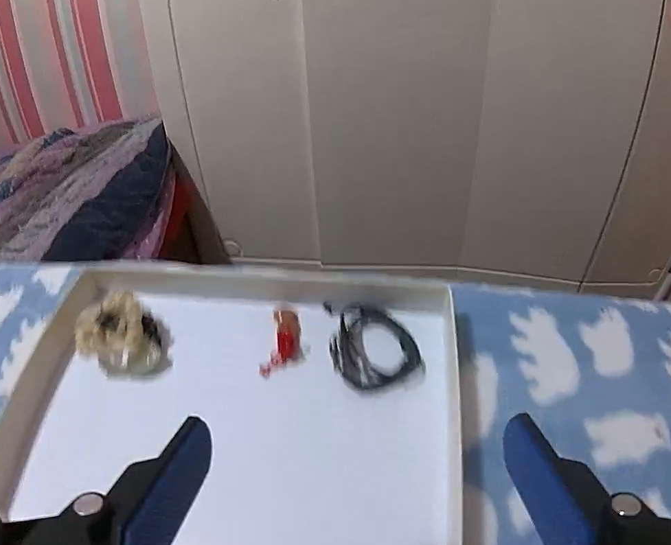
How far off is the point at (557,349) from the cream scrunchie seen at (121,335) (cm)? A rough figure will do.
35 centimetres
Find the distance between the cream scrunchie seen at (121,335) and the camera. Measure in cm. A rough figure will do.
30 centimetres
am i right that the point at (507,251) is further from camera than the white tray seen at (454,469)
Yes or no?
yes
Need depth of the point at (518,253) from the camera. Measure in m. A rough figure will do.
1.13 metres
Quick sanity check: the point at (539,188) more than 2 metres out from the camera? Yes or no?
no
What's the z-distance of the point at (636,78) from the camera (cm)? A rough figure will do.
72 centimetres
